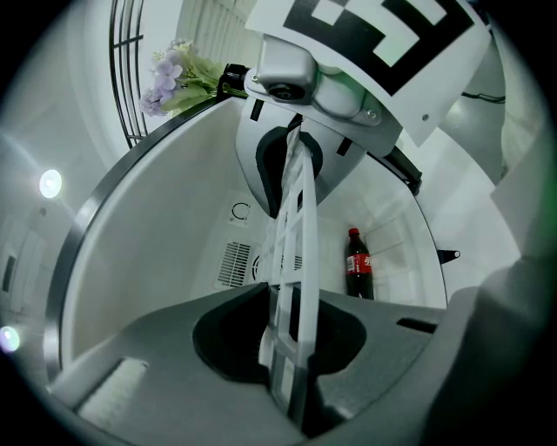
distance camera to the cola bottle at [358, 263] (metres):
0.279
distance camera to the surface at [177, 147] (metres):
0.086
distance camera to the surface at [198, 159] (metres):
0.126
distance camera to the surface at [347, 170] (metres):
0.087
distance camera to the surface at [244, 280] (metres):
0.234
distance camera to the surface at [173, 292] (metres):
0.134
